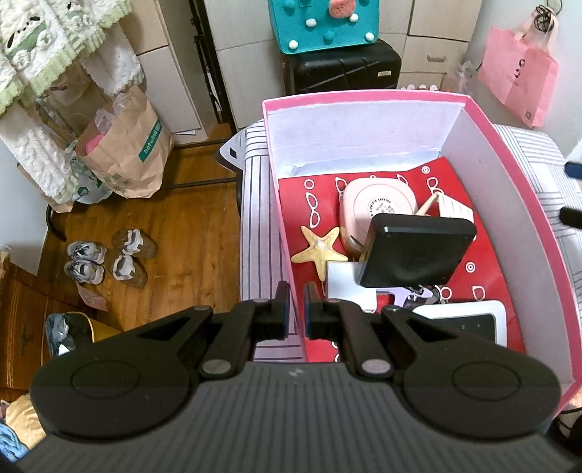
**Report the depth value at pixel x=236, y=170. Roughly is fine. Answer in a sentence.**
From the lens, pixel x=236, y=170 is about 42cm away.

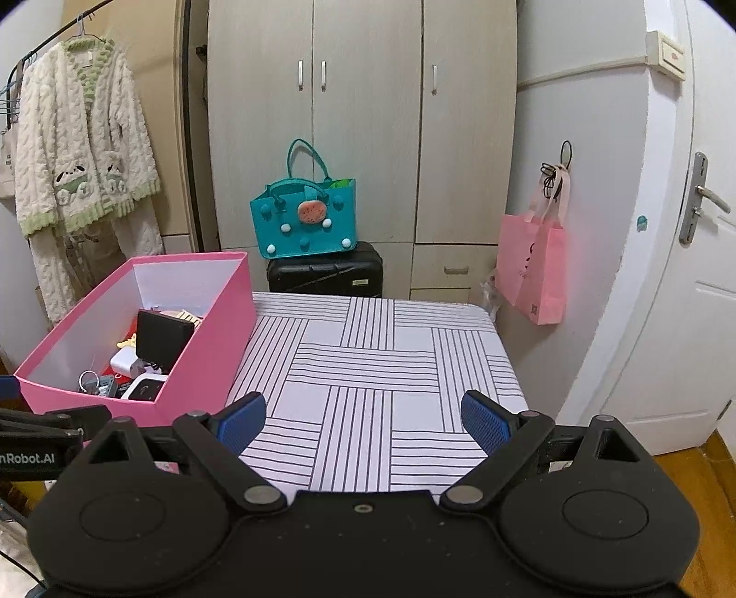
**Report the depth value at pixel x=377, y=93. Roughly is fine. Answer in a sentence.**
From the lens, pixel x=377, y=93 is about 93cm away.

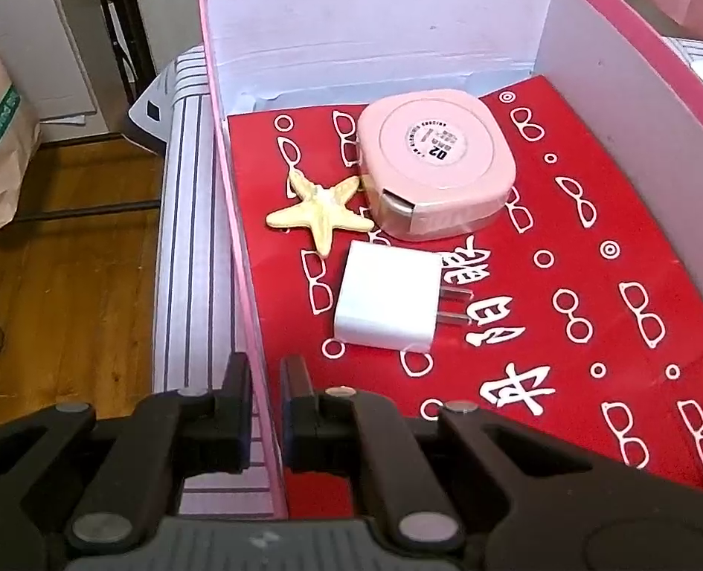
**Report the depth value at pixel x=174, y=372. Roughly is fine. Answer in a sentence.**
From the lens, pixel x=174, y=372 is about 23cm away.

